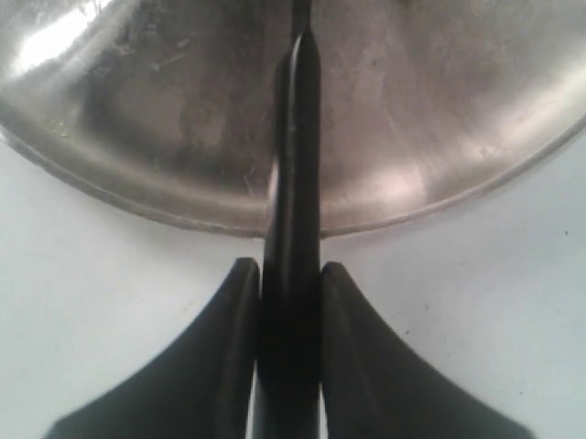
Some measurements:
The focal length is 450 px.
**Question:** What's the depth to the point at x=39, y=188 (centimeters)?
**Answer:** 15.6

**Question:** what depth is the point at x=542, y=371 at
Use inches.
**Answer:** 6.2

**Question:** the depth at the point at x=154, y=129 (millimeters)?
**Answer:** 148

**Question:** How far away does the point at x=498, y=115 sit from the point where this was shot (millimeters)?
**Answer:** 151

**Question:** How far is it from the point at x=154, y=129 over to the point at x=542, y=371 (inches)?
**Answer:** 6.1

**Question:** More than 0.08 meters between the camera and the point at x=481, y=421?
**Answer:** nope

